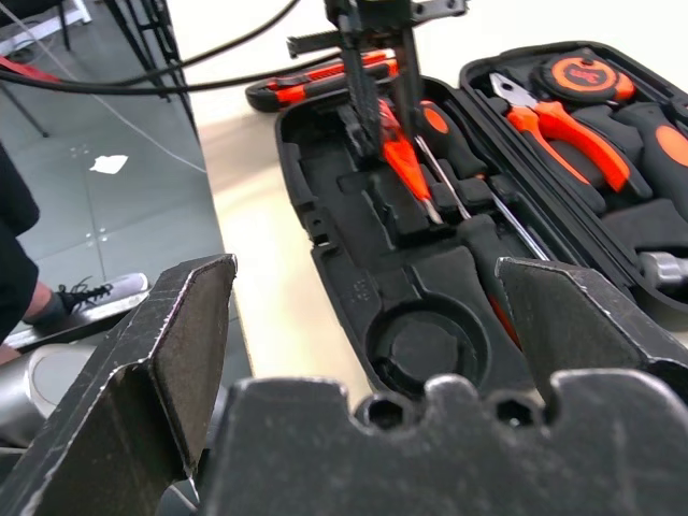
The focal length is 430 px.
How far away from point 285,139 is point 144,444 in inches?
10.56

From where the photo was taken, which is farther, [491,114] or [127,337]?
[491,114]

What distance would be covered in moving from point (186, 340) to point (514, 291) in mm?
70

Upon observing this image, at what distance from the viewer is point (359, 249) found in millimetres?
262

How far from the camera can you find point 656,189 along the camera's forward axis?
261 millimetres

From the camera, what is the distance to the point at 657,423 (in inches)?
1.84

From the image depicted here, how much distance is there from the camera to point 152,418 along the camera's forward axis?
6.2 centimetres

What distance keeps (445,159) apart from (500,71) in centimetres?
11.5

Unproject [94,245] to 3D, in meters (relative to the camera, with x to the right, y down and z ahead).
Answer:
(-0.709, -0.030, 1.218)

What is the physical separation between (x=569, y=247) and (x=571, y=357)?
7.26 inches

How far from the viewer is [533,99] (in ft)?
1.027

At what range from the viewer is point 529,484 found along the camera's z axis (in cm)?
4.1

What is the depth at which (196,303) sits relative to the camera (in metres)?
0.075

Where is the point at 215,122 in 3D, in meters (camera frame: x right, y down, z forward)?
(-0.105, -0.113, 0.357)

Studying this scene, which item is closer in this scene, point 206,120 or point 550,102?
point 550,102

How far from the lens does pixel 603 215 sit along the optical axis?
0.813 feet

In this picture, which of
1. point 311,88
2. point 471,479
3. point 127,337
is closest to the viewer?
point 471,479

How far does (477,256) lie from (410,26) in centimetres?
14.0

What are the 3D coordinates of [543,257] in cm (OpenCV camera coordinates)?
(11.4, 0.1, 23.9)

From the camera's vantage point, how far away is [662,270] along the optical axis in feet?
0.729

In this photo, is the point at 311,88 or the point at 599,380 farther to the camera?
the point at 311,88

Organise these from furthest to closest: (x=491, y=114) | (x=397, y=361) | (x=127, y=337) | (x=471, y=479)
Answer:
(x=491, y=114)
(x=397, y=361)
(x=127, y=337)
(x=471, y=479)

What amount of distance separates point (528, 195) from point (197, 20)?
1.363 ft
